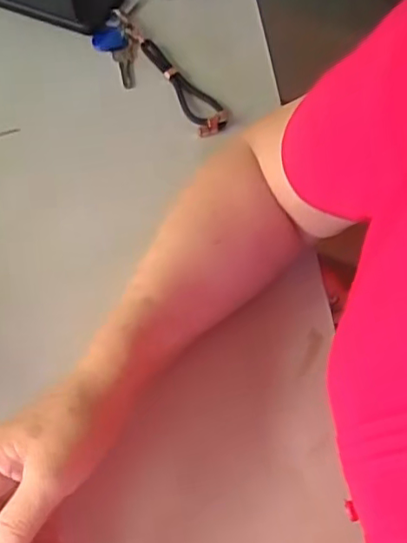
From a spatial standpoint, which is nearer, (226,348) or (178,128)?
(226,348)

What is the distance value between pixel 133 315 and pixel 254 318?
0.113 m

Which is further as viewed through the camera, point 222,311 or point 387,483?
point 222,311

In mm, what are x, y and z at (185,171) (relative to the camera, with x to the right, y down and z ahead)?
(-19, -92, 547)

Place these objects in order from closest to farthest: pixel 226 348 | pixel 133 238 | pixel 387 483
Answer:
pixel 387 483, pixel 226 348, pixel 133 238

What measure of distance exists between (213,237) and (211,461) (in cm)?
15.7

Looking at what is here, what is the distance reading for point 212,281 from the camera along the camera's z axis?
0.405 m

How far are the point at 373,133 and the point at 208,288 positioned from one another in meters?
0.144

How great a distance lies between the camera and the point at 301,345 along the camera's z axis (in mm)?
436

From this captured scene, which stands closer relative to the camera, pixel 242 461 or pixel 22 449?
pixel 22 449

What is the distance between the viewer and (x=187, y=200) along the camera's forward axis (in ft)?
1.339

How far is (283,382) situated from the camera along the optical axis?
41.6 centimetres

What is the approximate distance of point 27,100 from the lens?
0.576 meters

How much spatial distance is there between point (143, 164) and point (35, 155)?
0.104 meters

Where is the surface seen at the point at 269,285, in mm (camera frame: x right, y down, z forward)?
(50, 13, 442)

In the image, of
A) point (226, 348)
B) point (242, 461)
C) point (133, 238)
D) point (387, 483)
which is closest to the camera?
point (387, 483)

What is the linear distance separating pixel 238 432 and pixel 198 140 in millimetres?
287

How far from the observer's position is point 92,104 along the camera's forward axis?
0.579 meters

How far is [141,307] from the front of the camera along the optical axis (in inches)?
14.33

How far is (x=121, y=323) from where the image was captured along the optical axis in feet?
1.185

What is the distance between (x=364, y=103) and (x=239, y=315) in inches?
6.61

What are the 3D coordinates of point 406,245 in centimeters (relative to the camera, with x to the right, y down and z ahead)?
(10.7, -1.2, 31.5)

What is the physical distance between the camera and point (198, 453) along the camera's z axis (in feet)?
1.222
